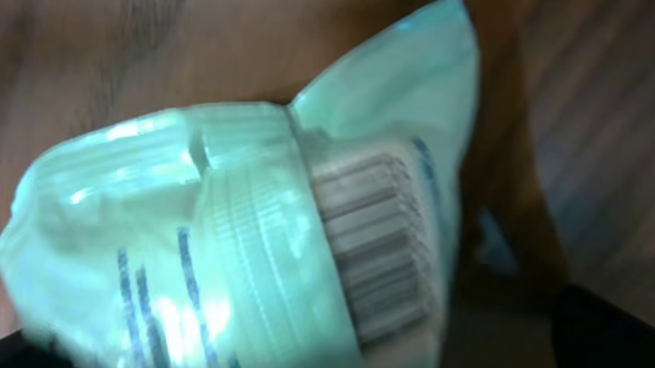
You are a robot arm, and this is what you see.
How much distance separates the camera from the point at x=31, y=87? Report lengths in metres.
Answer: around 0.075 m
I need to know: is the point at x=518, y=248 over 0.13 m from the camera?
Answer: no
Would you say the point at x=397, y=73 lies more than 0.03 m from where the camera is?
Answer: yes
